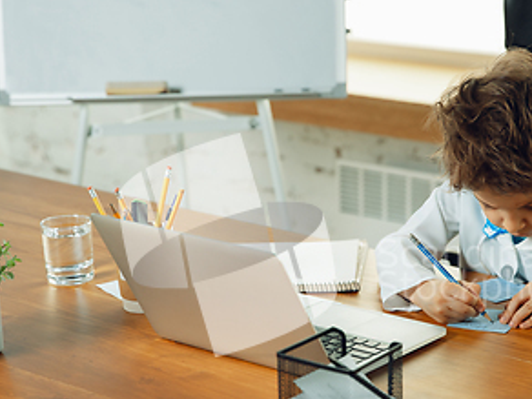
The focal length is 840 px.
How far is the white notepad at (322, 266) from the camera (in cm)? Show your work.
Edge pixels: (278, 255), (367, 251)
Actual size across the view ≈ 14.6 cm
Apparent size = √((367 − 278)² + (255 − 251)²) = 89 px
Depth = focal length × actual size / apparent size = 840 × 14.6 / 89 = 137.8 cm
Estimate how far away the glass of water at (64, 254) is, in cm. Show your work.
Edge pixels: (68, 214), (68, 286)
Actual size across the view ≈ 11.3 cm
Apparent size = 286 − 214 = 72 px
Depth = focal length × actual size / apparent size = 840 × 11.3 / 72 = 131.8 cm
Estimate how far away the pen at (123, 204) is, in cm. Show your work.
Edge pixels: (118, 188), (126, 220)
Actual size across the view ≈ 4.7 cm
Apparent size = √((126 − 118)² + (220 − 188)²) = 33 px
Depth = focal length × actual size / apparent size = 840 × 4.7 / 33 = 119.6 cm
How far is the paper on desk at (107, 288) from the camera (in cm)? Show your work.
Edge pixels: (96, 286), (118, 282)
Actual size across the view ≈ 3.5 cm
Apparent size = √((118 − 96)² + (286 − 282)²) = 22 px
Depth = focal length × actual size / apparent size = 840 × 3.5 / 22 = 133.6 cm
